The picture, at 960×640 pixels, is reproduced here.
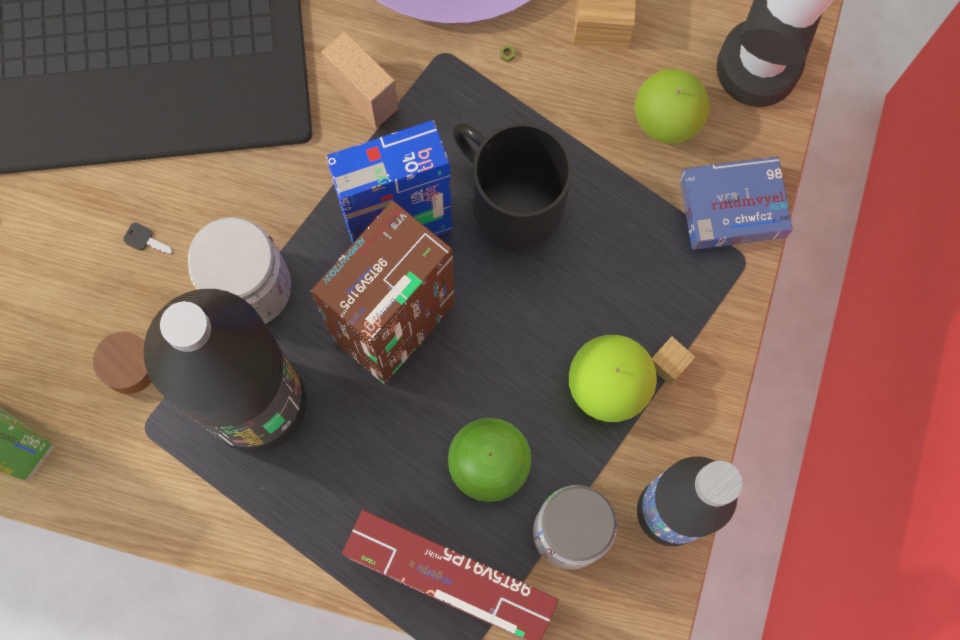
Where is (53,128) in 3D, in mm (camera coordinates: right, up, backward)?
(-386, 173, -1224)

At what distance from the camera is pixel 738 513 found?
1893 millimetres

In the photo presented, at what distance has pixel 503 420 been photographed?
114.1cm

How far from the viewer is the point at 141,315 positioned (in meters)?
1.198

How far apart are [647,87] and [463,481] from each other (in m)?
0.384

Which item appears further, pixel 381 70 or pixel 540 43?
pixel 540 43

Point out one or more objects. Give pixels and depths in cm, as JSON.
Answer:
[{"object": "box", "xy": [735, 203], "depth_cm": 119.7}]

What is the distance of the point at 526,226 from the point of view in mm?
1150

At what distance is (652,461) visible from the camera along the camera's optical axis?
46.18 inches

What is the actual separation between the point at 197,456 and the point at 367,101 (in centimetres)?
34.2

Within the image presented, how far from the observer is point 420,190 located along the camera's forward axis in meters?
1.078

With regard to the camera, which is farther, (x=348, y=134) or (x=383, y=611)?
(x=348, y=134)

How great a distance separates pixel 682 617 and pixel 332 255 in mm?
438

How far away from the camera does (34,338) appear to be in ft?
3.911

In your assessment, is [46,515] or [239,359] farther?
[46,515]

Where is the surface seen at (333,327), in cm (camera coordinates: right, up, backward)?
(-11.9, -0.6, -110.3)

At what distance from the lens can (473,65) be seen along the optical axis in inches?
49.37

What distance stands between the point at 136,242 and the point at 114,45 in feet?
0.615
